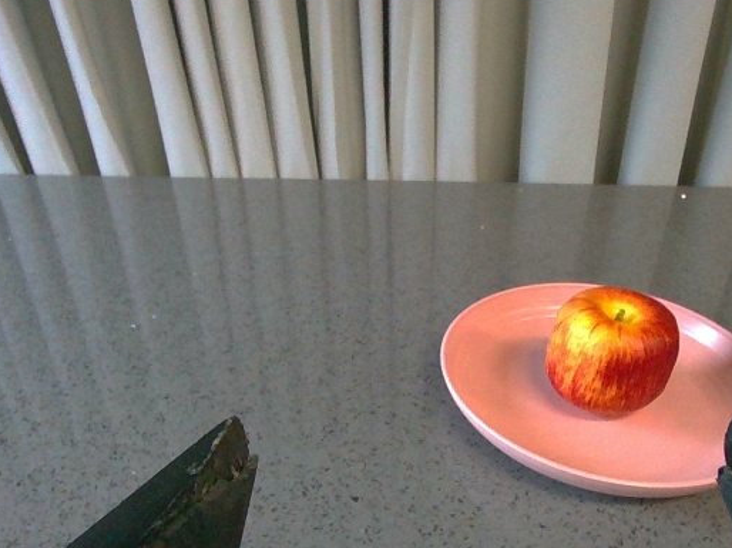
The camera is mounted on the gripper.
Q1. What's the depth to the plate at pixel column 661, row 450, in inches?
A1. 12.1 inches

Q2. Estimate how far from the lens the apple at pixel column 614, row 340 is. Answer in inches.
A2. 11.5 inches

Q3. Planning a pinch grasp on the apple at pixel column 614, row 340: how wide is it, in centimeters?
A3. 6.6 centimeters

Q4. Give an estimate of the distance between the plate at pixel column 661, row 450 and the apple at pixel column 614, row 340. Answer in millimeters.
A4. 70 millimeters

